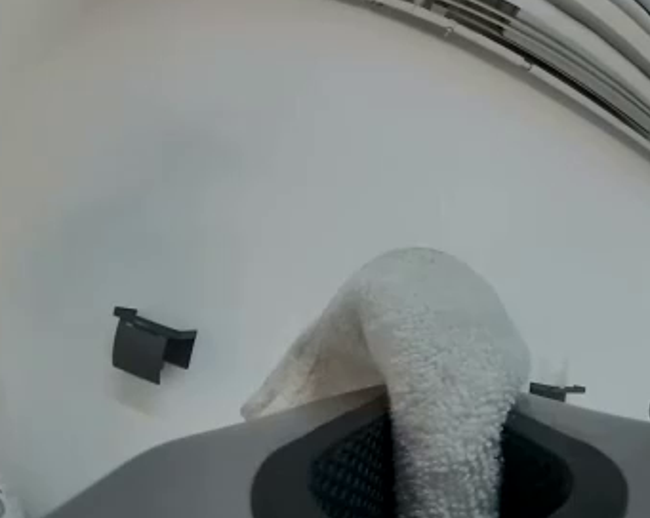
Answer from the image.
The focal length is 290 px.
### Estimate the real-world distance between pixel column 559, row 178 and the white terry cloth at column 433, row 351. In cm, please. A rough figure will do.
around 137 centimetres

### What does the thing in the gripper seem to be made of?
Fluffy terry fabric

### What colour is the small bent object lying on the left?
Dark grey

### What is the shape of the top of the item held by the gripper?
Rounded, like an arch

